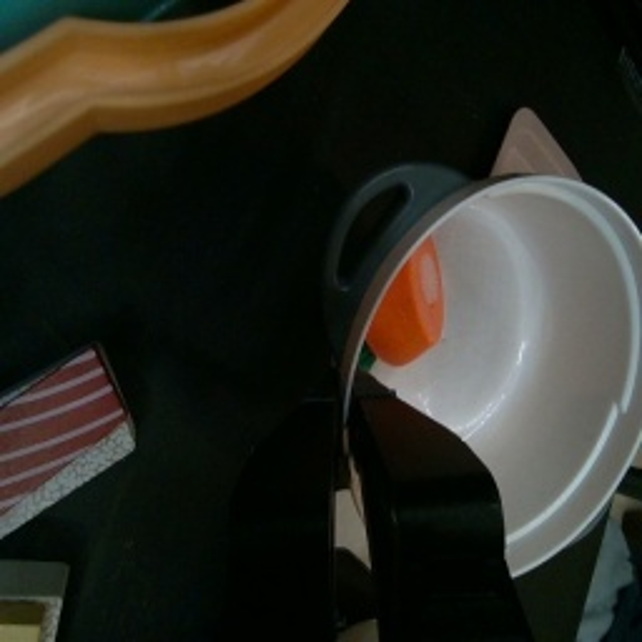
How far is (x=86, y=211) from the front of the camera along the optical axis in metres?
0.158

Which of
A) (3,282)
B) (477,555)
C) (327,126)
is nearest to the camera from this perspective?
(477,555)

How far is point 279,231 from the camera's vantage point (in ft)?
0.639

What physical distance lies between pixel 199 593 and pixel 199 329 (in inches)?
3.94

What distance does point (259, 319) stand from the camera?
194 millimetres

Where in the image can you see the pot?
[527,329]

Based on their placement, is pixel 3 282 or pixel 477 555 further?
pixel 3 282

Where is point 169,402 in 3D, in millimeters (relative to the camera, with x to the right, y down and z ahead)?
(-70, 27, 179)

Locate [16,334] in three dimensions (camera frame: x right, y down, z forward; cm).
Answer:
(-11.9, 0.3, 15.2)

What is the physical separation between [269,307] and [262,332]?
0.010 meters

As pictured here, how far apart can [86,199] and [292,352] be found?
104 mm

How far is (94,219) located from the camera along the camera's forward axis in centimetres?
15.9

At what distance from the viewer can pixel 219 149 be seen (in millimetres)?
178

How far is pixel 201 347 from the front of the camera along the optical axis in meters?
0.184

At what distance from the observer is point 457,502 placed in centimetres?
7.1

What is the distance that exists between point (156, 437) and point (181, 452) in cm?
1.3

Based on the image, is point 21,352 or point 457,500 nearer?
point 457,500

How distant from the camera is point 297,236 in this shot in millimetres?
199
